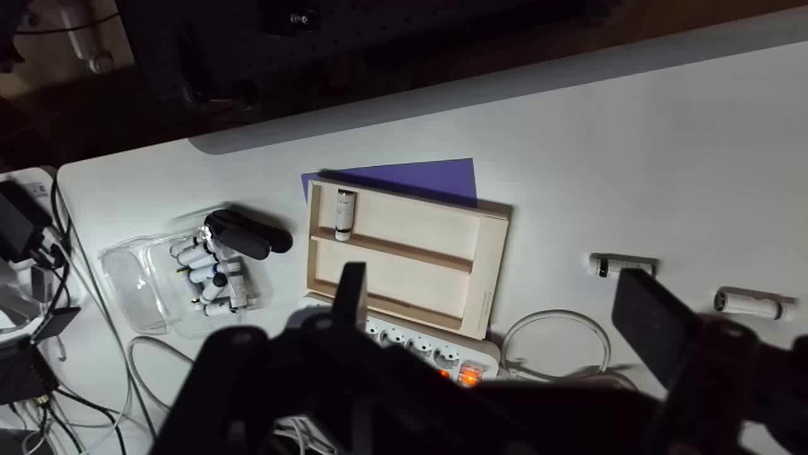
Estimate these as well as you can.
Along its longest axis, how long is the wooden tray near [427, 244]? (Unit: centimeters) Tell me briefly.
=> The actual length of the wooden tray near [427, 244] is close to 28.5 centimeters.
